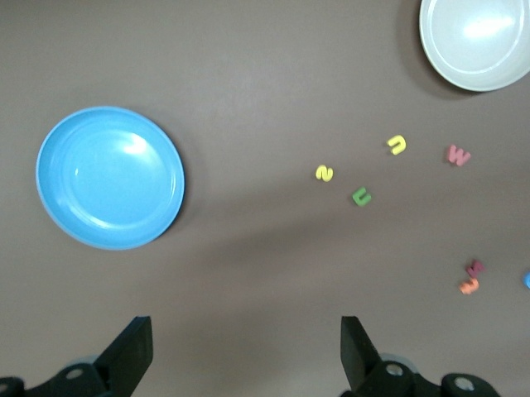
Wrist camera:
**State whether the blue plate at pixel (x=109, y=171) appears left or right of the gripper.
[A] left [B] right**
[A]

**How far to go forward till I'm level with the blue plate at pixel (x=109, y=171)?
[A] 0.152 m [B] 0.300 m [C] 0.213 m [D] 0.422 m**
[B]

